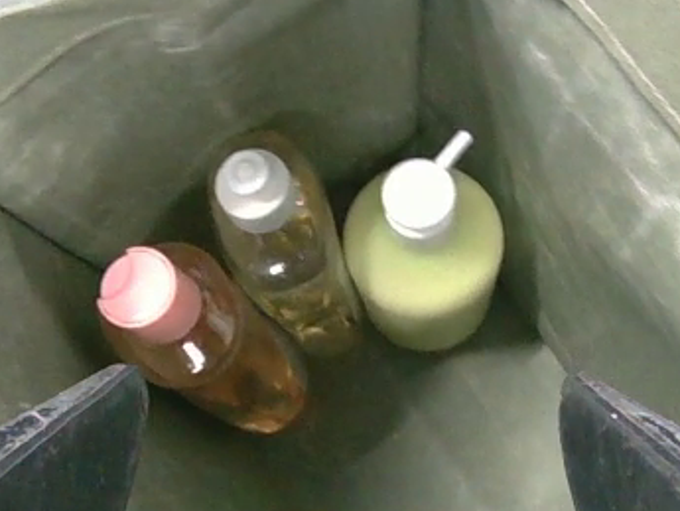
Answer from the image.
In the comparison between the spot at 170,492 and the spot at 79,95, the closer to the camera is the spot at 79,95.
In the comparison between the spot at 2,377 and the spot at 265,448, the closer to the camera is the spot at 2,377.
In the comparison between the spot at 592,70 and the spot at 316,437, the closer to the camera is the spot at 592,70.
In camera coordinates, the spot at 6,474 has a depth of nine centimetres.
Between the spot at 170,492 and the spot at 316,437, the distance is sixteen centimetres.
